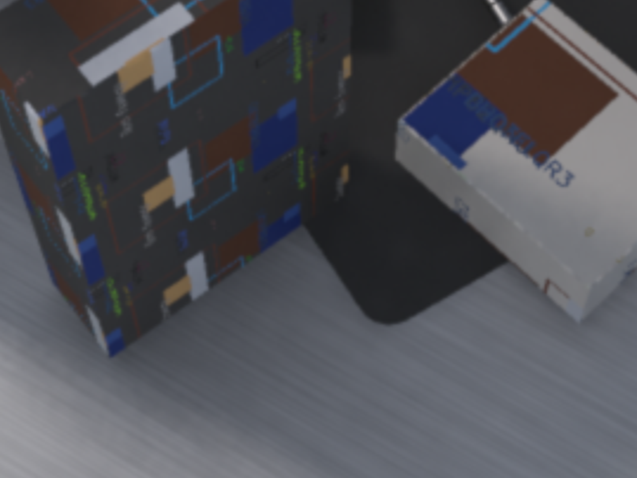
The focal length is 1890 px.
Estimate how far from the lens the box at pixel (181, 93) is. Report lengths in mm. Format: JSON Answer: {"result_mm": 510}
How far does the camera sit from the spot at pixel (152, 259), in mm? Format: JSON Answer: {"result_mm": 584}
Please report the distance between the lens and the spot at pixel (320, 467). Report lengths in mm. Format: JSON Answer: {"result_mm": 613}
Range to the spot at pixel (446, 296), in mm? Format: JSON Answer: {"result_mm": 636}
The box at pixel (181, 93) and the spot at pixel (84, 164): distance, in mm? Format: JSON Answer: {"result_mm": 33}
What's the length of the vector from the spot at pixel (320, 467) to the spot at pixel (152, 259), in mm? Format: JSON Answer: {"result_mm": 90}
